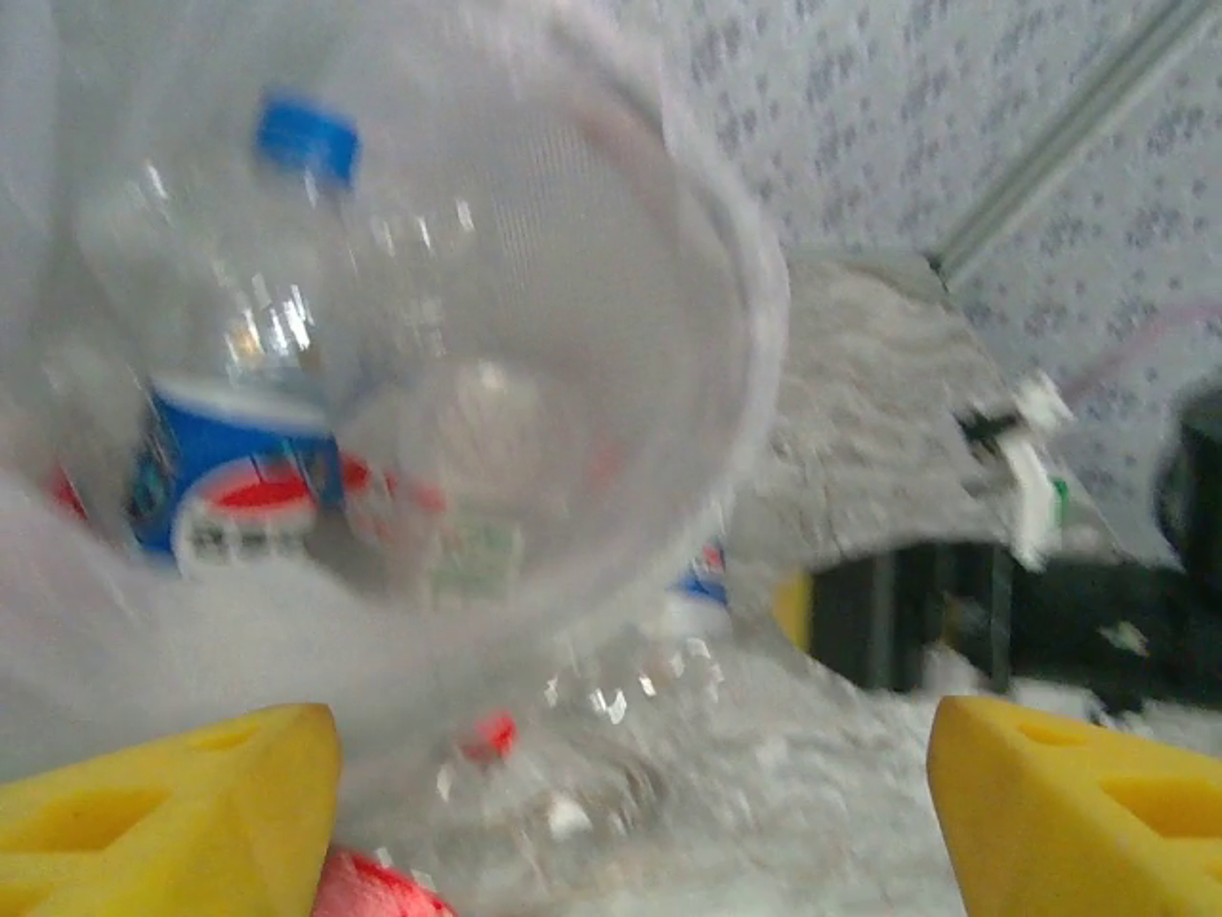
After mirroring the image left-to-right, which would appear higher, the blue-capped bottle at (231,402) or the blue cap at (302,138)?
the blue cap
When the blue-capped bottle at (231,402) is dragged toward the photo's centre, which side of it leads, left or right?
right
